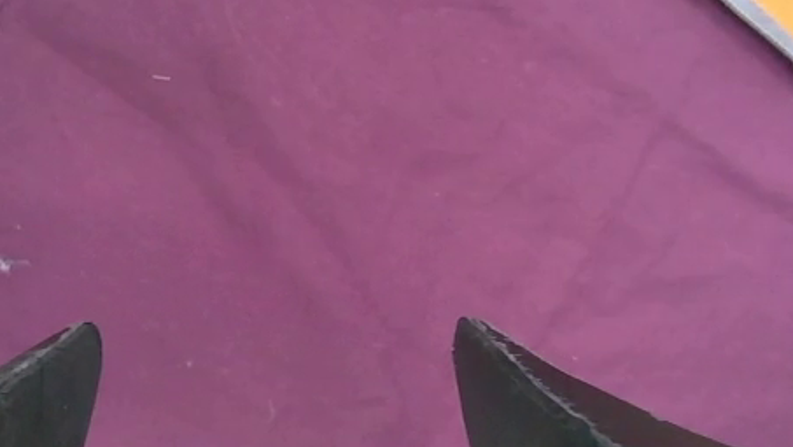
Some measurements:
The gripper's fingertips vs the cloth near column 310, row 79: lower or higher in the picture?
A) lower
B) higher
A) lower
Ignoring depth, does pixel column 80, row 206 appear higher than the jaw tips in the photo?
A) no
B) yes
B) yes
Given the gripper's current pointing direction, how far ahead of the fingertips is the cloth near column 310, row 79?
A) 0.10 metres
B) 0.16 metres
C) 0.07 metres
B) 0.16 metres
